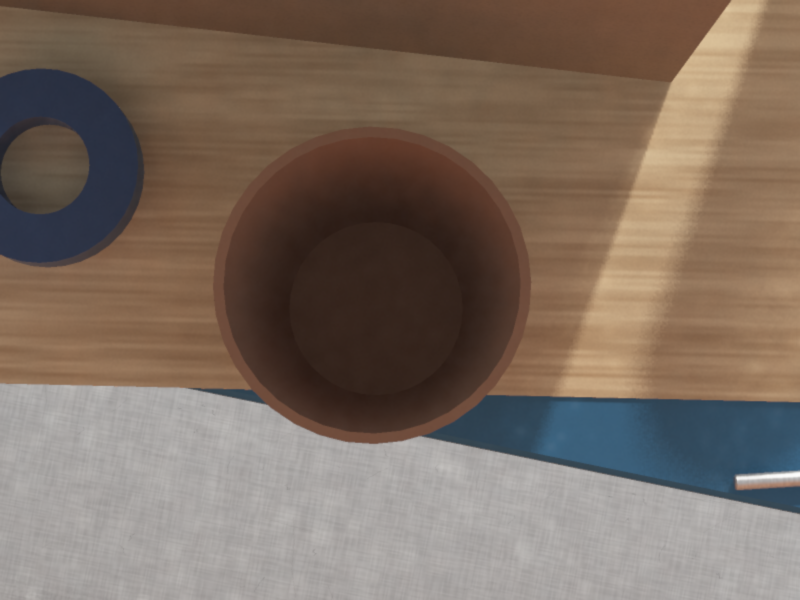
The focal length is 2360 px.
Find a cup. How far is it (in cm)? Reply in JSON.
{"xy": [372, 285], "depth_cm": 78.3}
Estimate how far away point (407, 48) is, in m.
0.784
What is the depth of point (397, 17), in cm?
73.1
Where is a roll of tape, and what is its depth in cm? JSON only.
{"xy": [105, 177], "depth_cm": 77.0}
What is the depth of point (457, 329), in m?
0.782
